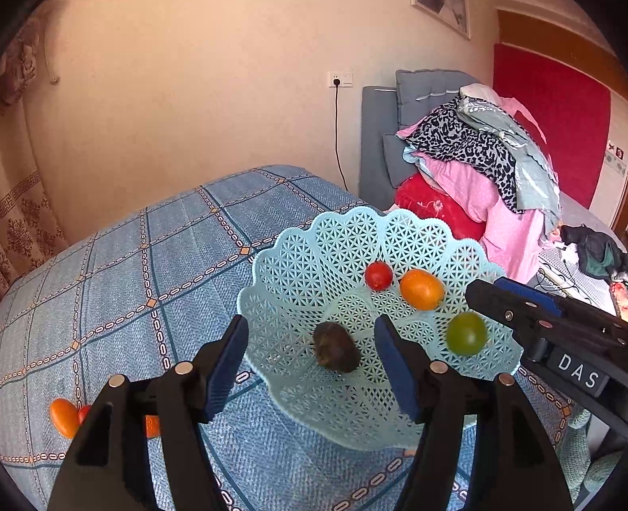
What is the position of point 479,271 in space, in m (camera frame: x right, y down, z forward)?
(0.155, 0.015, 0.192)

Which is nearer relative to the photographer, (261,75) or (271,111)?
(261,75)

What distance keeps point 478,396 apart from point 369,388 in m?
0.12

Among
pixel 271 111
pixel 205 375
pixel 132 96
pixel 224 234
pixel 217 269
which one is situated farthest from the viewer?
pixel 271 111

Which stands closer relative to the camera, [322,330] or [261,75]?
[322,330]

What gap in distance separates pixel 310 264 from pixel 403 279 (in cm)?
8.8

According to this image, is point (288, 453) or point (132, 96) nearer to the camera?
point (288, 453)

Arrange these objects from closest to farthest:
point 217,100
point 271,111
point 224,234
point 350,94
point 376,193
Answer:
point 224,234, point 217,100, point 271,111, point 350,94, point 376,193

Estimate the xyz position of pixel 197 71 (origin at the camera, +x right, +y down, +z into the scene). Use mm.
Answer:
(-480, -772, 731)

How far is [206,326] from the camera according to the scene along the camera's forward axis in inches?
8.33

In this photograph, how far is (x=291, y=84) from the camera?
1.00 metres

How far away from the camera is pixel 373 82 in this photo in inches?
47.80

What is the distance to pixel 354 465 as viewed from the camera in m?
0.12

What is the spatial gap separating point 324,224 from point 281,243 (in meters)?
0.05

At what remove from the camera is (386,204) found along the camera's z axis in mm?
1497

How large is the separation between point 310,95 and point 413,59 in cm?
94.1

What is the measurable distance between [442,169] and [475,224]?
0.33 meters

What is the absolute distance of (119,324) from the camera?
0.671 ft

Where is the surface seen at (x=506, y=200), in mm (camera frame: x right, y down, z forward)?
(834, -238, 809)

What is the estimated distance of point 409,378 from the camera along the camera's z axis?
0.07 meters

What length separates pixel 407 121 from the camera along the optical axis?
1.26m

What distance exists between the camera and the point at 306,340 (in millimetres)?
188

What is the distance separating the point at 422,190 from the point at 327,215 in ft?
3.95
